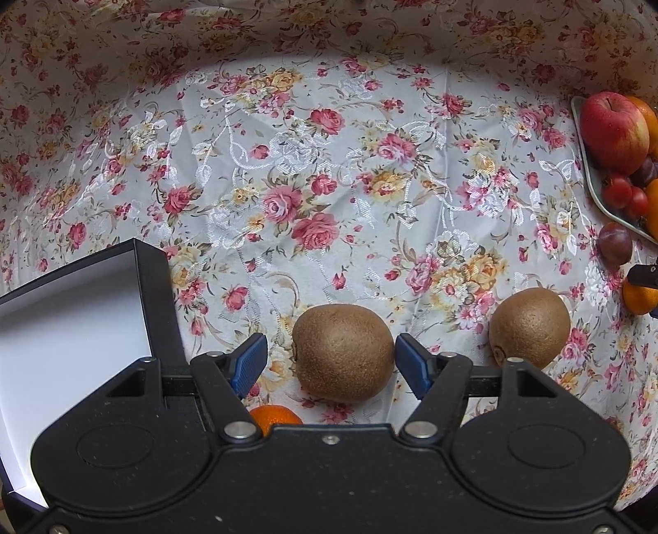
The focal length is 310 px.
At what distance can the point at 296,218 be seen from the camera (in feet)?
0.631

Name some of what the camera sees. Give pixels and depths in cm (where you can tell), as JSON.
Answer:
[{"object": "plum", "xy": [615, 242]}, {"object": "small orange", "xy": [274, 415], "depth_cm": 15.4}, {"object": "mandarin", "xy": [640, 298]}, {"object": "brown kiwi", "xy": [344, 353], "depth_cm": 14.2}]

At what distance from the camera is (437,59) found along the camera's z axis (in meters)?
0.226

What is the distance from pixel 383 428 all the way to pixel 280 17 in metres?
0.297

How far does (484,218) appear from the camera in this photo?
19.6 cm

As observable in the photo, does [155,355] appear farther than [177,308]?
No

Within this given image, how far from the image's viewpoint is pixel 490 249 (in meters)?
0.191

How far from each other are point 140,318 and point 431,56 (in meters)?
0.327

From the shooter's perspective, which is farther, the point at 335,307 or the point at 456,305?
the point at 456,305

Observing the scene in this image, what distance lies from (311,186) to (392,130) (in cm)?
7.7

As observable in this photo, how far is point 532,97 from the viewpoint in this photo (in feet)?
0.723

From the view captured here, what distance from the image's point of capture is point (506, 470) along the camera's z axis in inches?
1.74

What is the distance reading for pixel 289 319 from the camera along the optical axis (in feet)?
0.607

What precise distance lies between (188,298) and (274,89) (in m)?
0.176

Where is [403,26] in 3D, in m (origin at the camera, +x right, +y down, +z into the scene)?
(0.064, -0.218, 0.208)

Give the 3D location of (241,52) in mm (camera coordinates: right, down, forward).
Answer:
(-87, -206, 233)

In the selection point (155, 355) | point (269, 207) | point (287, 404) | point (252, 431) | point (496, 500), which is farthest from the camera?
point (269, 207)

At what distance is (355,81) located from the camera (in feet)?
0.720
